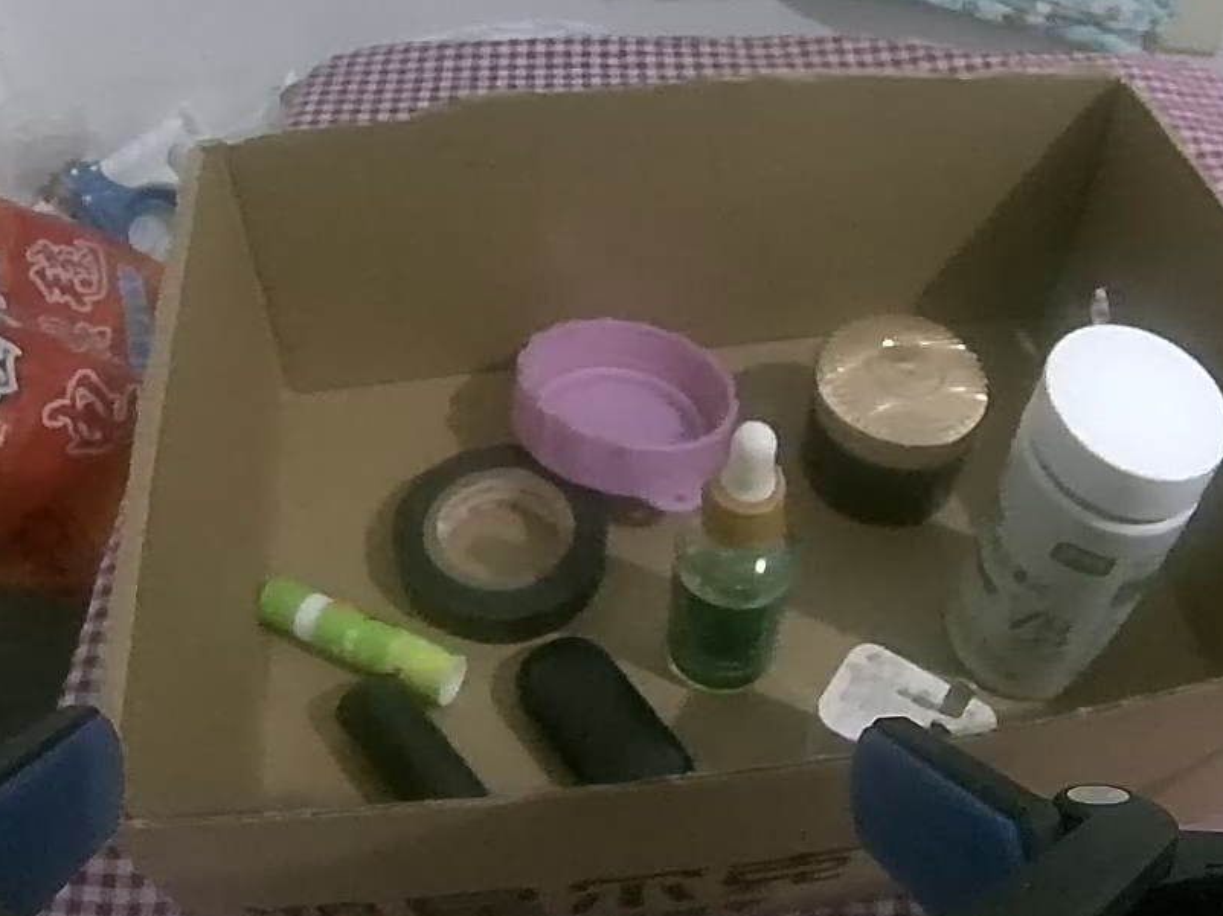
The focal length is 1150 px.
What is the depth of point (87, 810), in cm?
11.5
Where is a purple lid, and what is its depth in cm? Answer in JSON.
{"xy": [632, 410], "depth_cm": 38.5}
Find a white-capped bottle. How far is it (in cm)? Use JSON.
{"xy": [1123, 438], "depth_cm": 23.6}
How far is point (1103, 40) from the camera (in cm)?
87.7
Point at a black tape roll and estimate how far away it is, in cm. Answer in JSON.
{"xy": [503, 547], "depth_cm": 36.8}
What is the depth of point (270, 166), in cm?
33.5
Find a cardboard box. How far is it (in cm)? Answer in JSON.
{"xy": [360, 279], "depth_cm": 36.6}
